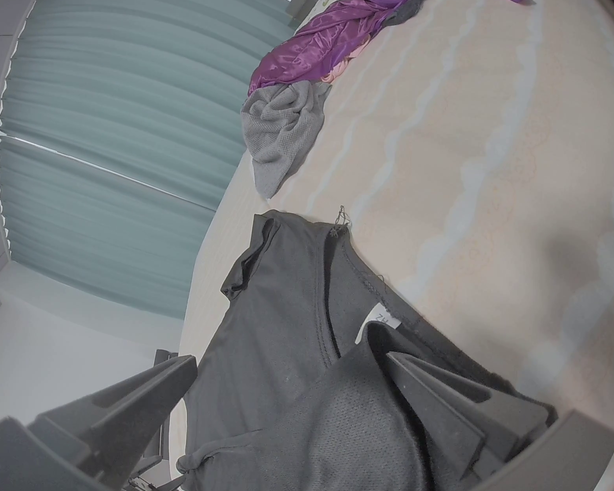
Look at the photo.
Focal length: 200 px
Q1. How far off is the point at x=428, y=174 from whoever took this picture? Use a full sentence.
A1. The camera depth at the point at x=428, y=174 is 0.122 m.

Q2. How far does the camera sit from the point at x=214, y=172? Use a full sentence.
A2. In camera coordinates, the point at x=214, y=172 has a depth of 1.435 m.

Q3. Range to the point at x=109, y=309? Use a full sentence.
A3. The point at x=109, y=309 lies at roughly 1.670 m from the camera.

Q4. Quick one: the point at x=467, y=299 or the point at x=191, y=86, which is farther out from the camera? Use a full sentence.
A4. Between the point at x=191, y=86 and the point at x=467, y=299, the greater distance from the camera belongs to the point at x=191, y=86.

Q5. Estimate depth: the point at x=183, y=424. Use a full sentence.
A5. The point at x=183, y=424 appears at a camera distance of 0.399 m.

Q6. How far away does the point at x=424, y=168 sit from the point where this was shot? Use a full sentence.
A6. The point at x=424, y=168 sits 0.126 m from the camera.

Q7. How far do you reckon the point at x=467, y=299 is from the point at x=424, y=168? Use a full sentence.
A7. Going straight from the point at x=467, y=299 to the point at x=424, y=168 covers 0.088 m.

